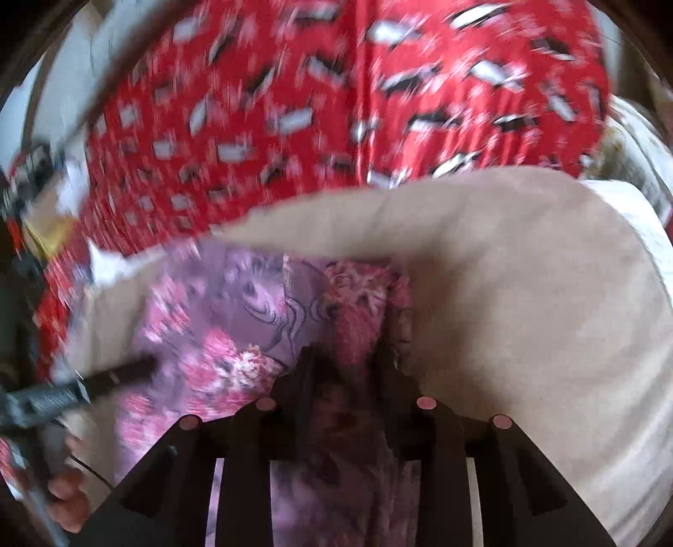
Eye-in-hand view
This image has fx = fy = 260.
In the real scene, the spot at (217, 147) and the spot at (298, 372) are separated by 11 inches, point to point.
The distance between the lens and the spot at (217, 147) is 10 inches.
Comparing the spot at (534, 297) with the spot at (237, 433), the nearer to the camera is the spot at (237, 433).
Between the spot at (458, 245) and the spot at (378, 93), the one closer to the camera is the spot at (458, 245).
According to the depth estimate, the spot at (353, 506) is 3 inches from the camera.
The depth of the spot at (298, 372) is 4 inches.
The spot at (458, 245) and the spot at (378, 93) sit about 6 inches from each other.
